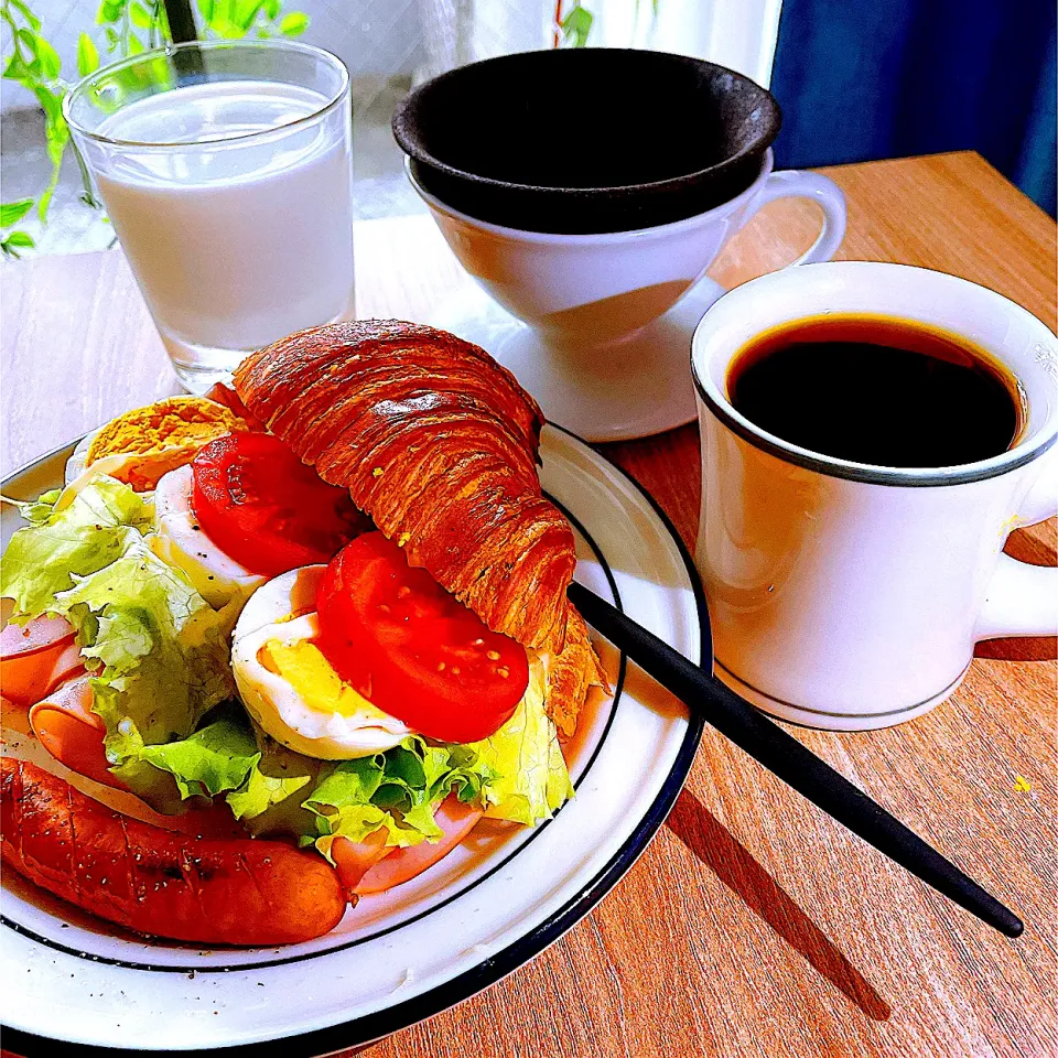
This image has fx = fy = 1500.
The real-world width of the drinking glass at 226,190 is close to 75mm.
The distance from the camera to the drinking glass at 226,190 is 434mm.
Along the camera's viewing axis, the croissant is 357mm out.
